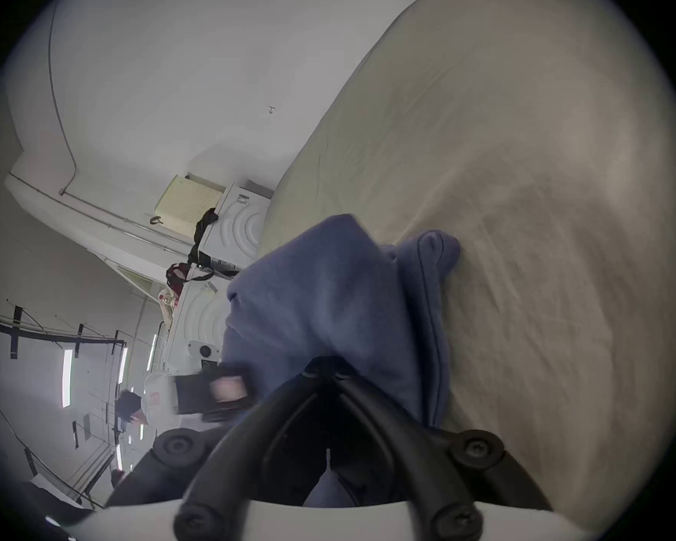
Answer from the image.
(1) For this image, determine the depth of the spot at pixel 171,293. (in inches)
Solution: 42.1 inches
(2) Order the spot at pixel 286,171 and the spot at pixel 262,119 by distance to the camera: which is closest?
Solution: the spot at pixel 262,119
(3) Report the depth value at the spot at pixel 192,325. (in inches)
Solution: 36.7 inches
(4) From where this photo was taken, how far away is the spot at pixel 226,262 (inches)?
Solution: 44.6 inches
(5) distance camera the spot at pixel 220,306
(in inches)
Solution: 41.0 inches
